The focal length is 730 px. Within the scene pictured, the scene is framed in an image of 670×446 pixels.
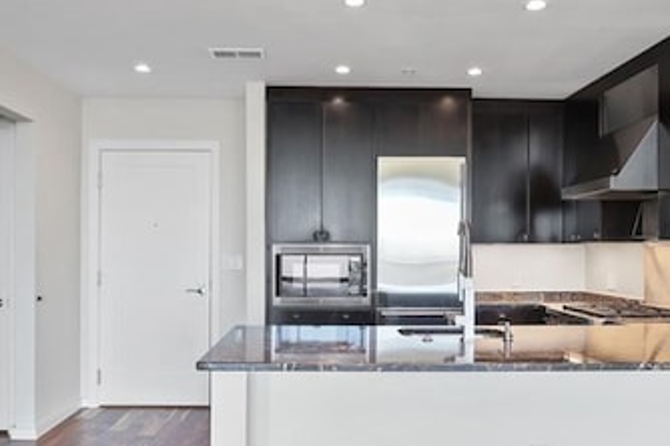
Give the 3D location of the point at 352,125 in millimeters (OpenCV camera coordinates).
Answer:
(120, -675, 5168)

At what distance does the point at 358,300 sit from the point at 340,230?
19.8 inches

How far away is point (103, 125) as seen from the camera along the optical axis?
5.62m

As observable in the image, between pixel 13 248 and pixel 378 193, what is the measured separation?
245cm

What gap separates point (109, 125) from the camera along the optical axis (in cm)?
563

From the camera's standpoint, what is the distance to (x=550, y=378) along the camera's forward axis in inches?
108

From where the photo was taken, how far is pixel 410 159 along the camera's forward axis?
203 inches

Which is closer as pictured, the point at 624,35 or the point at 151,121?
the point at 624,35

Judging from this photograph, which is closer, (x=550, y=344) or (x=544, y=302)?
(x=550, y=344)

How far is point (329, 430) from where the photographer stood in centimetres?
271

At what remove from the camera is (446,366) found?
2459mm

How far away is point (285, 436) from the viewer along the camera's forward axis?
2.71 m

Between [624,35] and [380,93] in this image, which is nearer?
[624,35]

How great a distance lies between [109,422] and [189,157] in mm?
2027

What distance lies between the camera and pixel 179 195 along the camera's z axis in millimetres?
5623

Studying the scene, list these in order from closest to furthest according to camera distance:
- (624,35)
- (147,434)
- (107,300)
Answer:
1. (624,35)
2. (147,434)
3. (107,300)

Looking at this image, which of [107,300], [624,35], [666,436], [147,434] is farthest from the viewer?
[107,300]

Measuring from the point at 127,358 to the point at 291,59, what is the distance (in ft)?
8.75

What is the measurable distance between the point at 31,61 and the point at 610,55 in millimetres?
3479

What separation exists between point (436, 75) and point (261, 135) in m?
1.24

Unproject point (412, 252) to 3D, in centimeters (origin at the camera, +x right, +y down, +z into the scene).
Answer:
(54, 21, 509)

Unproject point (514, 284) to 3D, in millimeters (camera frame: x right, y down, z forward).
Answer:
(1444, 496, 5869)

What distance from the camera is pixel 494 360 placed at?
2527mm
